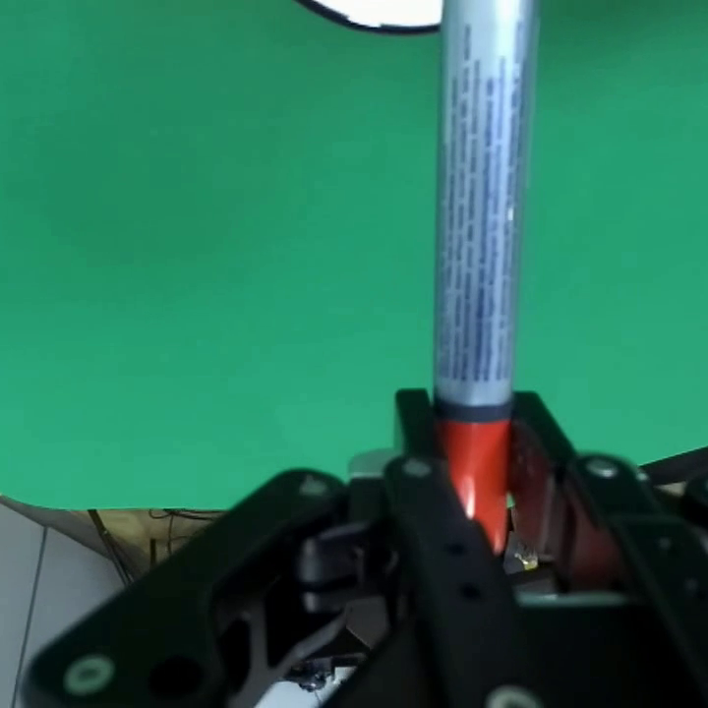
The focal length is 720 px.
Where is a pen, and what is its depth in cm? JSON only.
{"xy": [486, 217], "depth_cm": 14.1}
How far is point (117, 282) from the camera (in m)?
0.403
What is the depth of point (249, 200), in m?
0.359
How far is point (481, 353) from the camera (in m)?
0.151
